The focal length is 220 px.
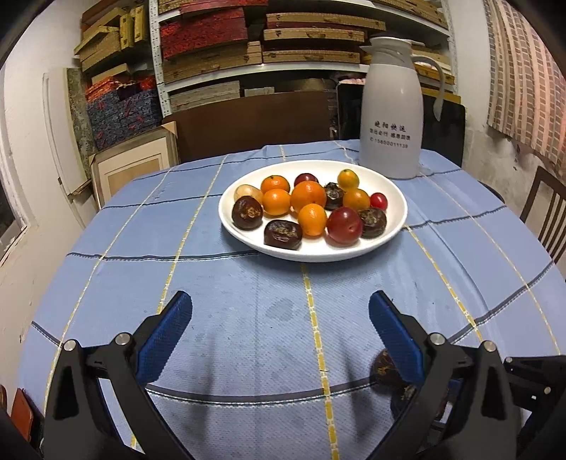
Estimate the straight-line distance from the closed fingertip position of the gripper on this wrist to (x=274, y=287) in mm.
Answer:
84

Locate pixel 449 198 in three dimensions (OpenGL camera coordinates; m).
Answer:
(0.322, 0.065, -0.319)

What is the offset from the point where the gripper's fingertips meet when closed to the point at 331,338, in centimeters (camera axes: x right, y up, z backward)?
(4.3, -5.3, -3.3)

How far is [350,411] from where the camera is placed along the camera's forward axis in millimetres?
111

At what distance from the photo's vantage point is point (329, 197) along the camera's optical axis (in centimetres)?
29.1

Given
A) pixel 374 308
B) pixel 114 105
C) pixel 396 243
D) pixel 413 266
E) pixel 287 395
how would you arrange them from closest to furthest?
pixel 374 308
pixel 287 395
pixel 413 266
pixel 396 243
pixel 114 105

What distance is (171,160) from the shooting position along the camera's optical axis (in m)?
1.009

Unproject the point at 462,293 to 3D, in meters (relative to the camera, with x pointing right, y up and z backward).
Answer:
(0.200, -0.066, -0.169)

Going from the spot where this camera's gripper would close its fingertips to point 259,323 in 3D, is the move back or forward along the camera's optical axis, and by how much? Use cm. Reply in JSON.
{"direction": "forward", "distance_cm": 5.2}

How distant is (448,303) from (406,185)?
0.893 ft

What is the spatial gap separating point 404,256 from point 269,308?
0.544 feet

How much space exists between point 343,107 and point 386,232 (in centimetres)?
103.2

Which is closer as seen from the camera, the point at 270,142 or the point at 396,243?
the point at 396,243

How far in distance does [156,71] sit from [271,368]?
1337 mm

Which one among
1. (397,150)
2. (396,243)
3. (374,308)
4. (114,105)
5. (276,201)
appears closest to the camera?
(374,308)

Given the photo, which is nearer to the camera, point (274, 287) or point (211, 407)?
point (211, 407)

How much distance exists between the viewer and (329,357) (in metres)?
0.150

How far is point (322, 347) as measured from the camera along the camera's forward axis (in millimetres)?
158

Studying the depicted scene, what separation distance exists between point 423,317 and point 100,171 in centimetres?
153.5

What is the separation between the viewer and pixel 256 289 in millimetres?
213

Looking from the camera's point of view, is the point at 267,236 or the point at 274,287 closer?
the point at 274,287

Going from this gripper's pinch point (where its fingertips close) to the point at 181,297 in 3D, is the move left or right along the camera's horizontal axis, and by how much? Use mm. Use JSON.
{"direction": "left", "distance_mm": 51}

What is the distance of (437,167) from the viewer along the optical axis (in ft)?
1.373

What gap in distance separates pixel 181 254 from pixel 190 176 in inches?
11.58

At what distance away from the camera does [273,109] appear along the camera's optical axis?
3.277 ft

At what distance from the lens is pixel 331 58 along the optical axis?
2.834 feet

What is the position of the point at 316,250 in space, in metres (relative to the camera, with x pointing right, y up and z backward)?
(0.041, -0.019, -0.237)
